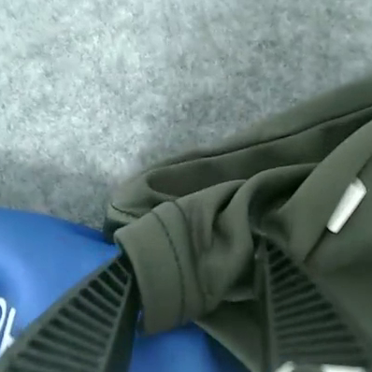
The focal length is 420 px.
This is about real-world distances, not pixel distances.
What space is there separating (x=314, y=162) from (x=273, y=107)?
0.089 ft

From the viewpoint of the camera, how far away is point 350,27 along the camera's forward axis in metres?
0.150

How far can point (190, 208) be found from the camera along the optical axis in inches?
5.02

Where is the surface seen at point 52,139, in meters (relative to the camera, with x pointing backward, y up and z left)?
(-0.172, 0.019, 0.055)

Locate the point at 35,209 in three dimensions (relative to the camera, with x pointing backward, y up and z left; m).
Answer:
(-0.175, -0.010, 0.063)

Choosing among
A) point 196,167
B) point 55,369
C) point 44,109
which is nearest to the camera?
point 55,369

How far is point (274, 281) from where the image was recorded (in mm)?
107

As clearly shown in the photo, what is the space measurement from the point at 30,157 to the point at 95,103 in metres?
0.036

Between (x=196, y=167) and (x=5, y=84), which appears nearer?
(x=196, y=167)

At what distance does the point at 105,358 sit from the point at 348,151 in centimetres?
9.2

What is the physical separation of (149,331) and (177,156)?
0.068 metres

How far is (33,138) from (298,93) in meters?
0.106

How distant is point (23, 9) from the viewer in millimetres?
170

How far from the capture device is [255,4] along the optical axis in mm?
155

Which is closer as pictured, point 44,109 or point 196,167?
point 196,167

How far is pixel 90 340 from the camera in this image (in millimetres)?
91

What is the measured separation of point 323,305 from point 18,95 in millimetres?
141

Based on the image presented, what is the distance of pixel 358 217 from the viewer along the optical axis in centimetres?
13.2

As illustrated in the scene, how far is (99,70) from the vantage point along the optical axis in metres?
0.166

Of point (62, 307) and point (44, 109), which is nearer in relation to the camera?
point (62, 307)

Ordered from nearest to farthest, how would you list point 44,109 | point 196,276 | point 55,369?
point 55,369
point 196,276
point 44,109

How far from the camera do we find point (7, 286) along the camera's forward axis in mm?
133

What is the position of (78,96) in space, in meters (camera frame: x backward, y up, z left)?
(-0.169, 0.036, 0.043)
